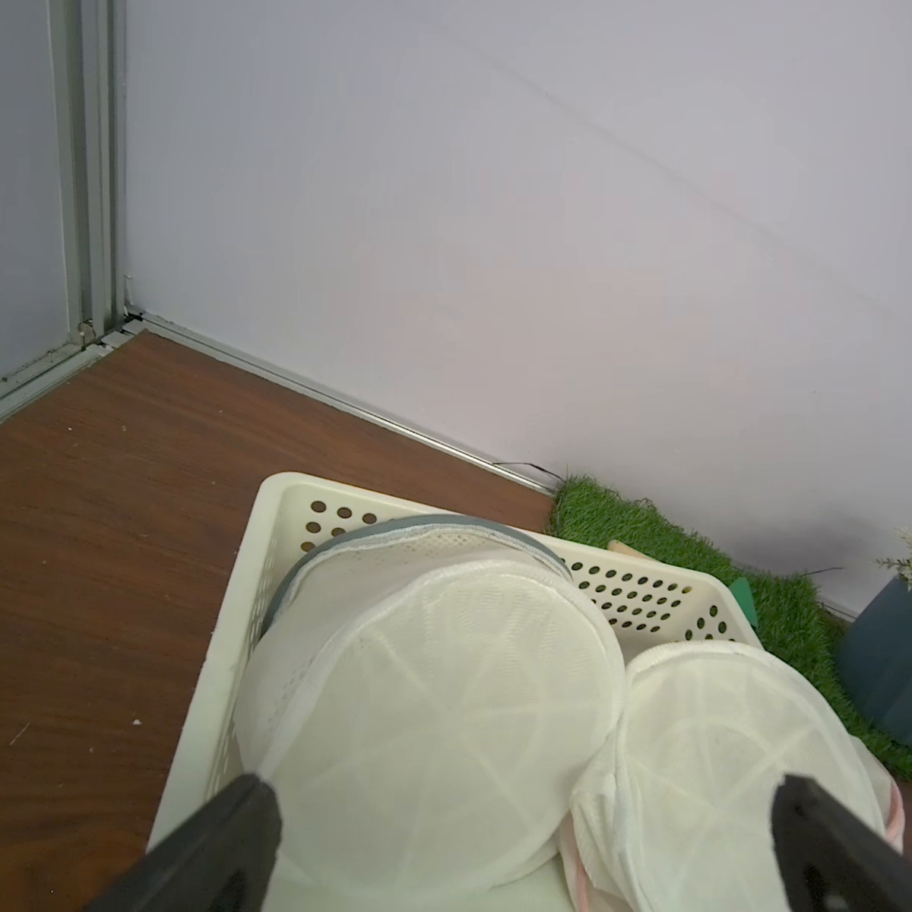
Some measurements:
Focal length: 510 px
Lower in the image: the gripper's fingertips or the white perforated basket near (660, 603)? the gripper's fingertips
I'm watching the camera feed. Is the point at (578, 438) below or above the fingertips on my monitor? above
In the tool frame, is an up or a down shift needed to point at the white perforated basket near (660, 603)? down
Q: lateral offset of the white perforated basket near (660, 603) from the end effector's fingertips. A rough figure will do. right: 12 centimeters
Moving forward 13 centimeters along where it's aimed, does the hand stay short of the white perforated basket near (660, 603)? yes
